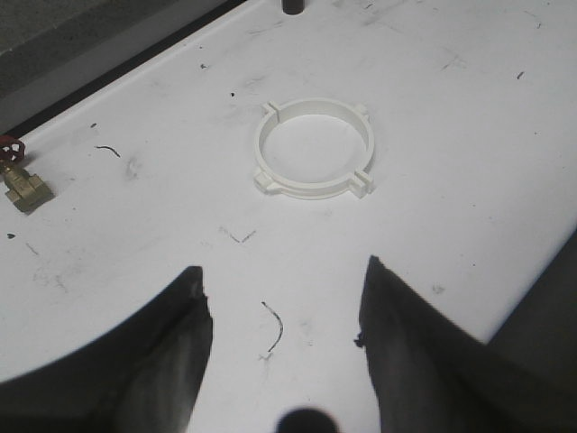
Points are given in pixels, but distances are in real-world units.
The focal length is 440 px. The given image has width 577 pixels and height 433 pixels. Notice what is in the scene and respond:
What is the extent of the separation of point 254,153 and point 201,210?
0.253 feet

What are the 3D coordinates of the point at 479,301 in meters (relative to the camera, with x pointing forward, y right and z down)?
(0.370, 0.158, 0.087)

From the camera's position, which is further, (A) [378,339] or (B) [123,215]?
(B) [123,215]

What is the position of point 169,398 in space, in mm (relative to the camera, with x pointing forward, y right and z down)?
(86, -23, 39)

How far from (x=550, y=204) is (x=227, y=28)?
43.0 cm

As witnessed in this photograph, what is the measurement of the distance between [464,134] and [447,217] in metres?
0.11

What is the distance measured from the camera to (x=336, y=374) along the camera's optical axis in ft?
1.13

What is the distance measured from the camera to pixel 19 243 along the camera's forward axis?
16.67 inches

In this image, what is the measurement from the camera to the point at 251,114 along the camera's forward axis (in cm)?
49.9

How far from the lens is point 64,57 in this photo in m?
0.48

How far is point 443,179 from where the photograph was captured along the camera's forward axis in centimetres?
43.8

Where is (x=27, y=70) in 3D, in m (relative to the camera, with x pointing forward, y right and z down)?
(0.460, -0.270, -0.129)

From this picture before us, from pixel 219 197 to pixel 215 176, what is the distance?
2.6cm

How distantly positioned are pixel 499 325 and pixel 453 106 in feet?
0.79

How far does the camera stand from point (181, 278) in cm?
11.0

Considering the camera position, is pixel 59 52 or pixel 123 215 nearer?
pixel 123 215

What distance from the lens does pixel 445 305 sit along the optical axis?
370 mm

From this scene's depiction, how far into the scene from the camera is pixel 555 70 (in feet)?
1.67

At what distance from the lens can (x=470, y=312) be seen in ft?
1.20

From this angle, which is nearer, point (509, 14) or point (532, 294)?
point (532, 294)

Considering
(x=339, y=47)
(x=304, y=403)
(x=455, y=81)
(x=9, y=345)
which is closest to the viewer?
(x=304, y=403)

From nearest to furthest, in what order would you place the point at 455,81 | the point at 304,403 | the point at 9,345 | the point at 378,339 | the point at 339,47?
1. the point at 378,339
2. the point at 304,403
3. the point at 9,345
4. the point at 455,81
5. the point at 339,47

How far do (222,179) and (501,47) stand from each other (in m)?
0.37
